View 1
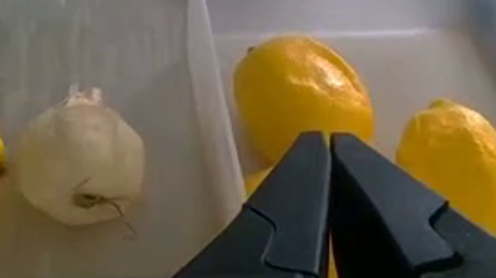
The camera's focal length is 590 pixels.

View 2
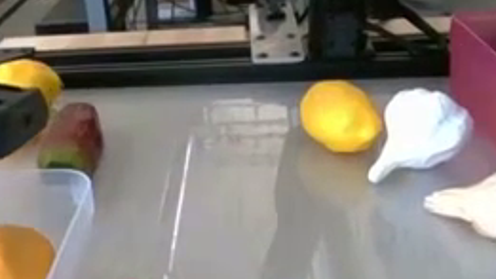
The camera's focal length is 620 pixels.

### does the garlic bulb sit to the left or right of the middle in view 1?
left

